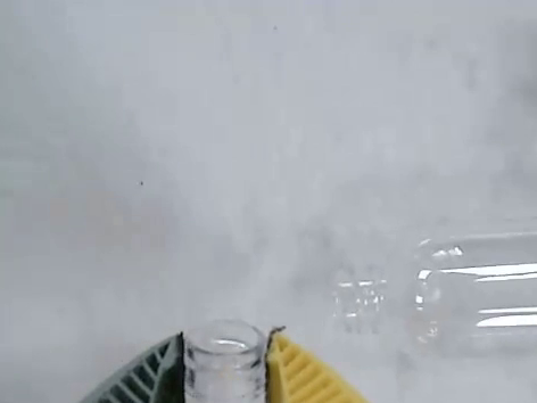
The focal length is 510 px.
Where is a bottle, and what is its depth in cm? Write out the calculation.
Pixel: (517, 293)
Endpoints: (464, 238), (468, 354)
Span in the image = sqrt((468 - 464)^2 + (354 - 238)^2) = 116 px
True span ≈ 3.8 cm
Depth = focal length * true span / span in the image = 510 * 3.8 / 116 = 16.7 cm
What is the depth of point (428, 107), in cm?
16.4
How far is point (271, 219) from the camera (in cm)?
17.1
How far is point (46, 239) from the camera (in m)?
0.18
